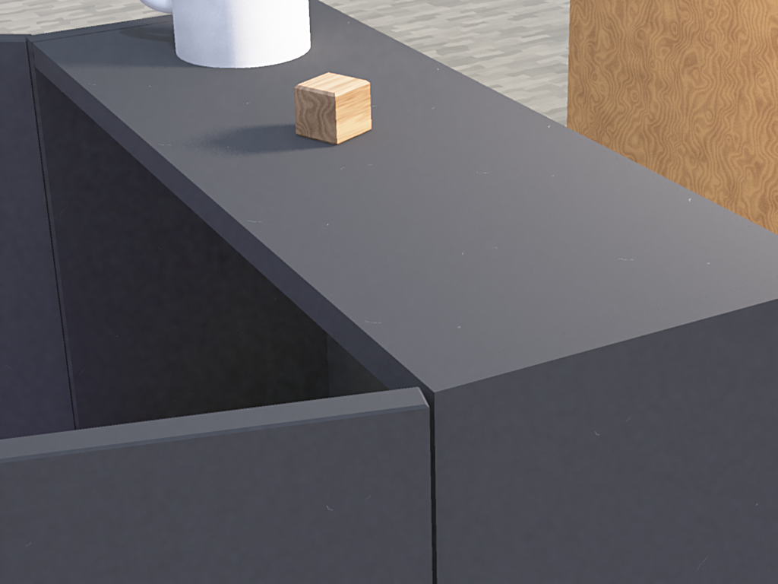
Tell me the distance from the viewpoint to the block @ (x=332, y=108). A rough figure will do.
approx. 73 cm
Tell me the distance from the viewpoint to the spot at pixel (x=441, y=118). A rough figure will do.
approx. 77 cm
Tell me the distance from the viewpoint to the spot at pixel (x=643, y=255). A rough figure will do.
approx. 61 cm
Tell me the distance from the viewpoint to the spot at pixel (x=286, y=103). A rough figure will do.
approx. 80 cm
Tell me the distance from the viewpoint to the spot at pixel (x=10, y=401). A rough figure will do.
approx. 102 cm
